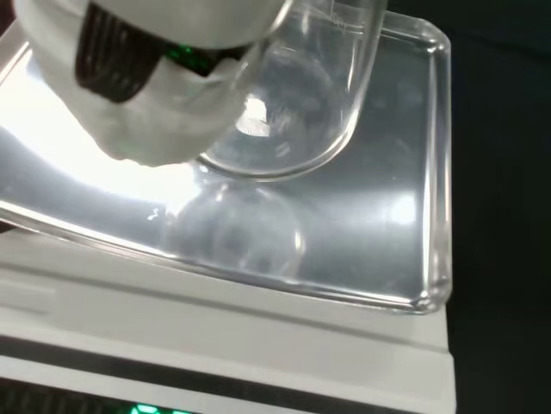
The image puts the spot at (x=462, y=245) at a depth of 28.2 centimetres.
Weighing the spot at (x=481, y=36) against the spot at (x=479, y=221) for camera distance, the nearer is the spot at (x=479, y=221).
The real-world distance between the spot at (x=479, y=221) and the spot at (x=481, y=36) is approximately 16.9 centimetres.
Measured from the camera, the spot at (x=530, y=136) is 33.9 centimetres away.
